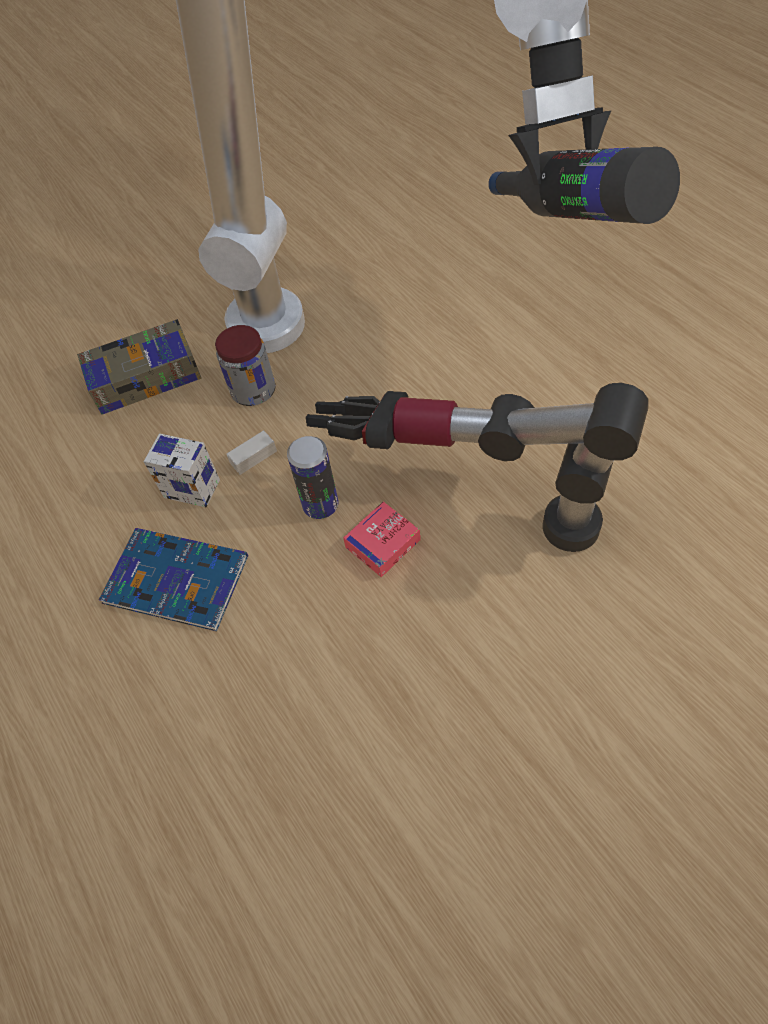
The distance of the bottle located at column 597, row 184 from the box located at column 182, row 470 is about 63.2 cm.
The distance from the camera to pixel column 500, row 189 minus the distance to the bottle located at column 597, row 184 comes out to 20.4 cm.
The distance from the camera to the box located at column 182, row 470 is 108.0 cm.
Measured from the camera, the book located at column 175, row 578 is 108.1 cm away.
